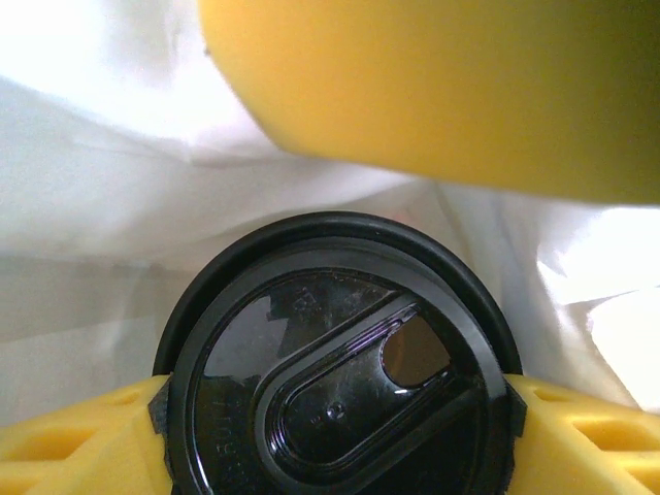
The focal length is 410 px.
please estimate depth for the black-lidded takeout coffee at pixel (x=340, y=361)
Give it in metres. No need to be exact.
~0.09 metres.

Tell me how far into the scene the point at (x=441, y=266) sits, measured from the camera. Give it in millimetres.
~97 millimetres.

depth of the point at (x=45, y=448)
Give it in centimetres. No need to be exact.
~7 centimetres.

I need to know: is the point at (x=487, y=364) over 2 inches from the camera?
Yes.

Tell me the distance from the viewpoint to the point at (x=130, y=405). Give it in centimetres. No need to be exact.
~8 centimetres.

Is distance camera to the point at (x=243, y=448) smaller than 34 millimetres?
No.

